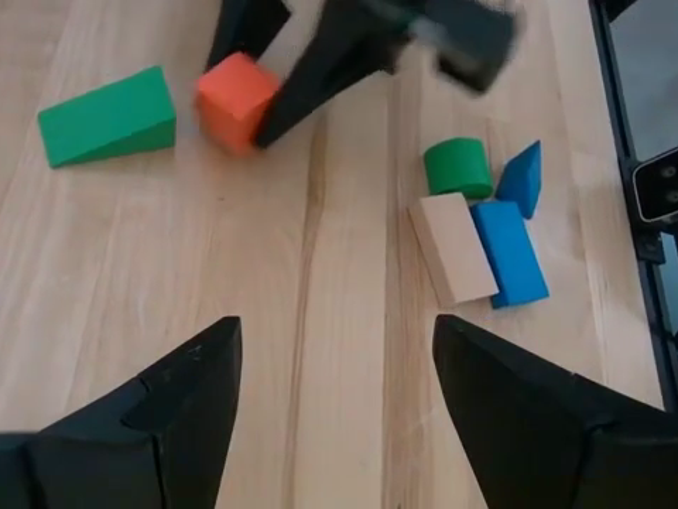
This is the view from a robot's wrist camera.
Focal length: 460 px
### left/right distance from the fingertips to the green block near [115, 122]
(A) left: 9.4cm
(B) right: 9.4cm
(A) left: 9.4cm

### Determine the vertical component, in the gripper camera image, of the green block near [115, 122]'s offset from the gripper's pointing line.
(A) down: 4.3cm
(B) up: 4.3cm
(B) up: 4.3cm

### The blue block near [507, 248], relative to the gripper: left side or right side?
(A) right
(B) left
(A) right

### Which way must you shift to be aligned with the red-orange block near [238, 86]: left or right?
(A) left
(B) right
(A) left

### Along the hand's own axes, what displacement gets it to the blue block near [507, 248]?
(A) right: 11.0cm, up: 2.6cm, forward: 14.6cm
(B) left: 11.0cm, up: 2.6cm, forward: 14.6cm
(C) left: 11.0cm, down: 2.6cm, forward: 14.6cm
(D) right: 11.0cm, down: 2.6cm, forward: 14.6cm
(D) right: 11.0cm, down: 2.6cm, forward: 14.6cm

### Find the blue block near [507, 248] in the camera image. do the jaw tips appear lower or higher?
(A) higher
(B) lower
(B) lower

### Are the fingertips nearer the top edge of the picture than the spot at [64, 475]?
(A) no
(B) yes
(B) yes

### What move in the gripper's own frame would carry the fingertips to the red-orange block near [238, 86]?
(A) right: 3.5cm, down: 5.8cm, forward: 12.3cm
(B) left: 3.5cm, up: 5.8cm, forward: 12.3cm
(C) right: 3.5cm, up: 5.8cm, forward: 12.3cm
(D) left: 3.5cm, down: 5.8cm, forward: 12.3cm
(B) left: 3.5cm, up: 5.8cm, forward: 12.3cm

